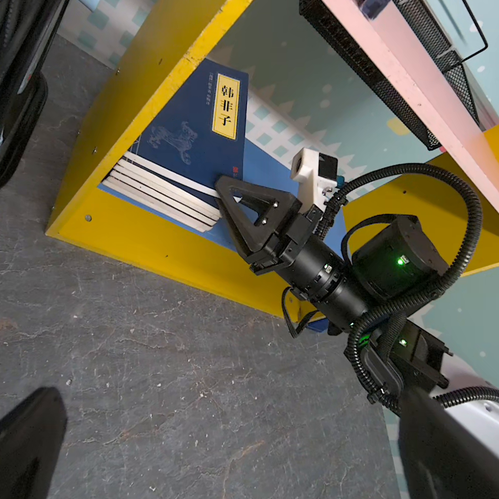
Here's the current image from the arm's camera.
In gripper-forward terms, how far away is the yellow label located at (227, 86) from the tips, in mm? 398 mm
aim check on the navy book located at (189, 146), tolerance 20 mm
(Y/N) N
Which way and how far, horizontally and vertically, to line the fingers up with the yellow label located at (227, 86), in mm? right 1 mm, then up 27 mm
